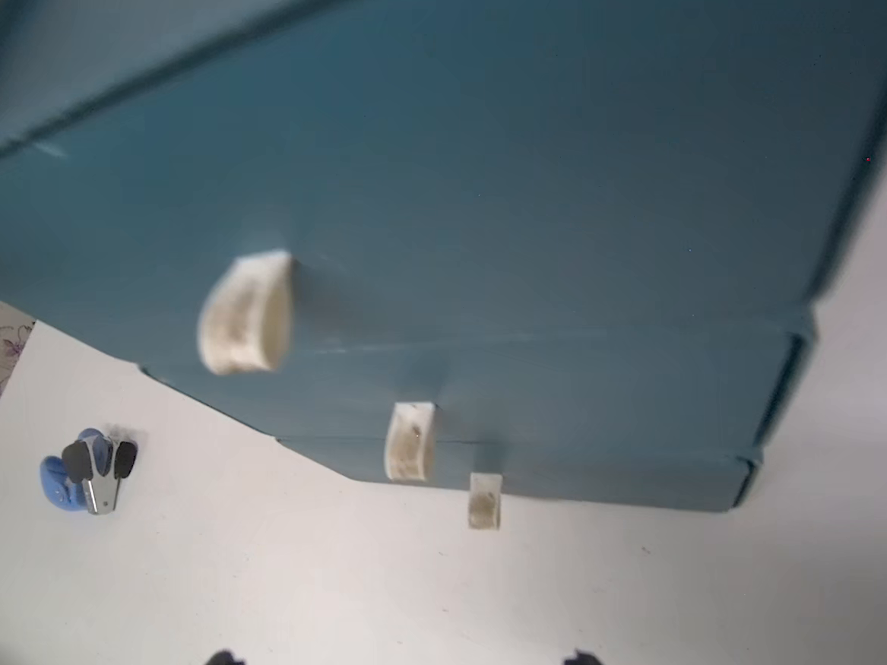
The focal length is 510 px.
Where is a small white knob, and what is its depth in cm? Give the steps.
Pixel: (248, 305)
Edge pixels: (201, 312), (291, 312)
Size in pixels = 291 - 201 = 90 px
True size ≈ 1.6 cm
Distance = focal length × true size / size in pixels = 510 × 1.6 / 90 = 9.1 cm
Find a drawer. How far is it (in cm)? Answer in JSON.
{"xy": [673, 482], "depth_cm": 18.2}
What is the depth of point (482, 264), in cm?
8.9
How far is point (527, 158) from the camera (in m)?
0.067
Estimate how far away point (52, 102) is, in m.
0.078
